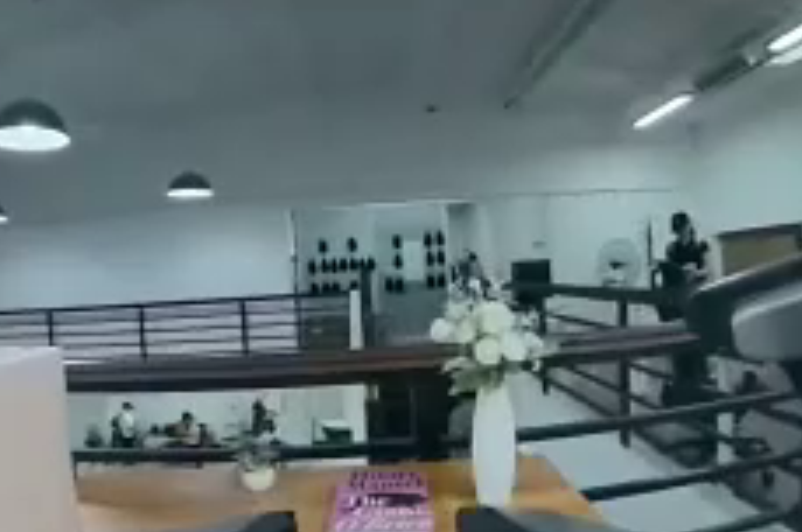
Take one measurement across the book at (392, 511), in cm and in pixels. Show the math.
Real span ≈ 15.7 cm
Edges: (334, 511), (432, 511)
Apparent span = 432 - 334 = 98 px
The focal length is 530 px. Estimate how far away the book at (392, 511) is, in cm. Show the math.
Distance = focal length * real span / apparent span = 530 * 15.7 / 98 = 84.9 cm
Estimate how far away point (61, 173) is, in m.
6.04
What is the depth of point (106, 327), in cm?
640.9
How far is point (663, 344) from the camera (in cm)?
115.9
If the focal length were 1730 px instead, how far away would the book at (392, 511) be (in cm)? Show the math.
Distance = focal length * real span / apparent span = 1730 * 15.7 / 98 = 277.2 cm
